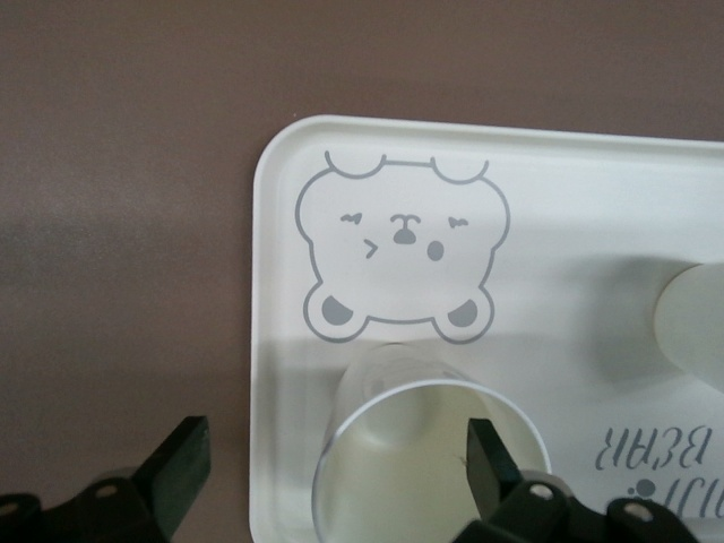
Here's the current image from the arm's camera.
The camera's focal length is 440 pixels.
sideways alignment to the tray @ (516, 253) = Right: 8.5 centimetres.
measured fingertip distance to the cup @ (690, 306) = 17.4 centimetres.
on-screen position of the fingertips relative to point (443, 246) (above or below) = Below.
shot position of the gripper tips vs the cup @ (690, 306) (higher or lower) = Lower.
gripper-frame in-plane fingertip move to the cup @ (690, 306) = Right: 16.2 centimetres, up: 4.5 centimetres.
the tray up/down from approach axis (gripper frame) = Up: 6.8 centimetres.
